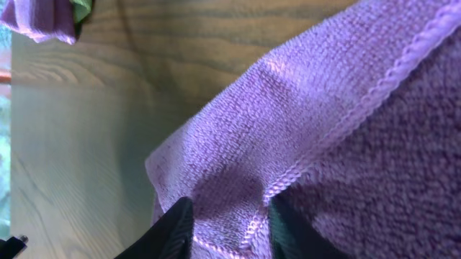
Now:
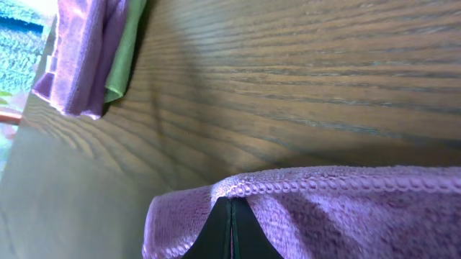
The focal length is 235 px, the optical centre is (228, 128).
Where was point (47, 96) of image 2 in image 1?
[16, 25]
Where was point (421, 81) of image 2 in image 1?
out of view
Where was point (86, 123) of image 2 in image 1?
[66, 52]
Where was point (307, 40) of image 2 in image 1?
out of view
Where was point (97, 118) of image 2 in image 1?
[73, 42]
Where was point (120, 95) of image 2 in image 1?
[88, 8]
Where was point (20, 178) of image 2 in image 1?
[24, 126]
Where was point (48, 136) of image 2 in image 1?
[37, 79]
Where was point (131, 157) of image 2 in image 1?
[109, 67]
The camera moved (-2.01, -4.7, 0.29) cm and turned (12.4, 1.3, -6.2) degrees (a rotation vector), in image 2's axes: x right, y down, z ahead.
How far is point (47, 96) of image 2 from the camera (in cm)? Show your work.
In image 1: (16, 25)
Lens distortion: small
Without the rotation = (16, 25) rotated by (-12.4, -1.3, 6.2) degrees = (32, 59)
Shift in y = 59 - 96 = -37 px
Pixels from centre = 59 - 128 = -69 px
Depth = (focal length * move down - pixels from centre * move ahead) / shift = (235 * (-4.7) - (-69) * 0.29) / (-37) = (-1104.5 - (-20.01)) / (-37) = -1084.49 / (-37) = 29.3 cm
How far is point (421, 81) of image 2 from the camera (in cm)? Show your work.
In image 1: out of view, so can't triangulate
Estimated depth ≈ 9.1 cm
